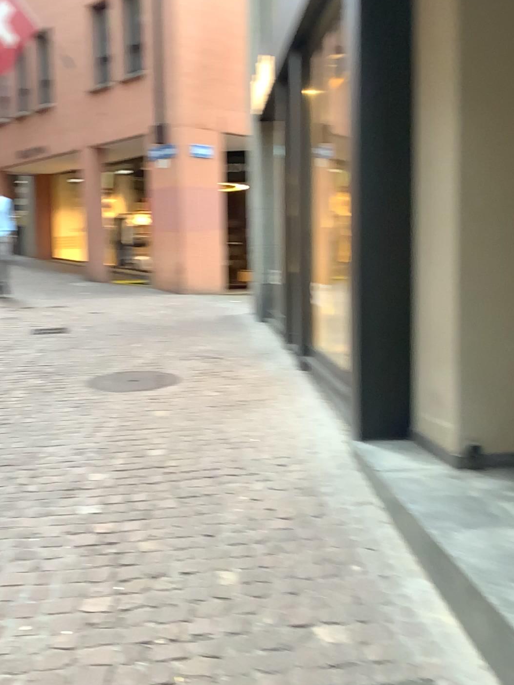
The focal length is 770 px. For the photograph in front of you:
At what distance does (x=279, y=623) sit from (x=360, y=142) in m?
2.45

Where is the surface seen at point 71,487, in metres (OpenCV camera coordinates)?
(-0.87, 0.68, 3.67)

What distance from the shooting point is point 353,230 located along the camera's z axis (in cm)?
401

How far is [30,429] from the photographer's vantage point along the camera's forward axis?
465 cm

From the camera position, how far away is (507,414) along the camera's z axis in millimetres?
3514

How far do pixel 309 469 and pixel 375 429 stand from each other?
0.48m

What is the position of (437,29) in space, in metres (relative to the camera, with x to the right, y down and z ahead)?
(0.82, -1.43, 3.47)

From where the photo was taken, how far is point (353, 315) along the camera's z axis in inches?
160

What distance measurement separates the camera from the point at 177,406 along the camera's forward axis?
4989 mm

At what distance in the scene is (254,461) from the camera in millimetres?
3951

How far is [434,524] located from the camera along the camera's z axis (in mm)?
2788

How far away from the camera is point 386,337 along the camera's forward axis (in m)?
4.00

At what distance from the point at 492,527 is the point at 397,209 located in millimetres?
1820

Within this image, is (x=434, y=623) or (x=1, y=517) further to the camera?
(x=1, y=517)

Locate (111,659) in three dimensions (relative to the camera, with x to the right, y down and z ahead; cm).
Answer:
(-42, 92, 228)

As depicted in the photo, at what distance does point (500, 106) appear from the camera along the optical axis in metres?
3.38

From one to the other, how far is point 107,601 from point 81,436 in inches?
76.8

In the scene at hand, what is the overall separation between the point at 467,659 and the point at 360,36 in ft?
9.80

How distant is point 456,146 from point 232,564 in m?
2.02
